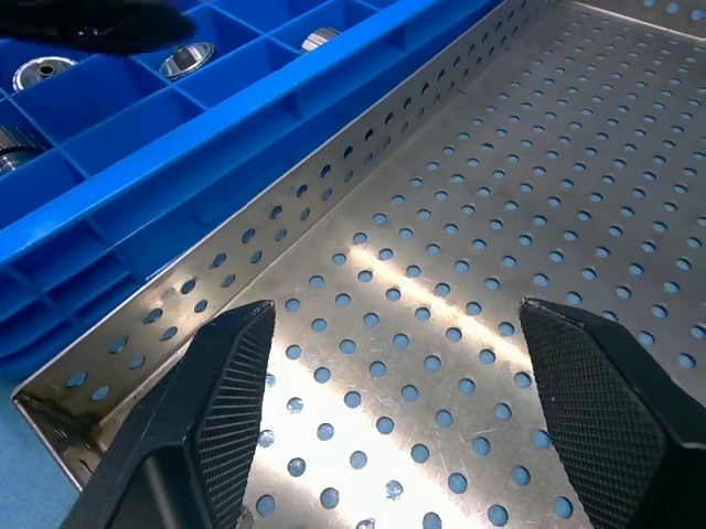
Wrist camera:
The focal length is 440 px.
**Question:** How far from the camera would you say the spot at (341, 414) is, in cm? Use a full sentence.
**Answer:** In camera coordinates, the spot at (341, 414) has a depth of 16.9 centimetres.

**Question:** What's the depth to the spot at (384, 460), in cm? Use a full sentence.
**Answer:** Looking through the camera, the spot at (384, 460) is about 15.9 centimetres away.

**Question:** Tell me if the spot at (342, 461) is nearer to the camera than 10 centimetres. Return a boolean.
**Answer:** False

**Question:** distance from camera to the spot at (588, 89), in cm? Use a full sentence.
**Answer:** The range from the camera to the spot at (588, 89) is 27.8 centimetres.

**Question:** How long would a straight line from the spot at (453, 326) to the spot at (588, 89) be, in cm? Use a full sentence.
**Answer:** The straight-line distance between the spot at (453, 326) and the spot at (588, 89) is 20.0 centimetres.

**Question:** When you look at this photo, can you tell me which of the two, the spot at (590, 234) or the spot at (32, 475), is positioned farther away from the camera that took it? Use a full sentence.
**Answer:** Of the spot at (590, 234) and the spot at (32, 475), the one with the larger depth is the spot at (590, 234).

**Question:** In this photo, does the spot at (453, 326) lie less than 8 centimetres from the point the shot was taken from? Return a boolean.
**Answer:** False

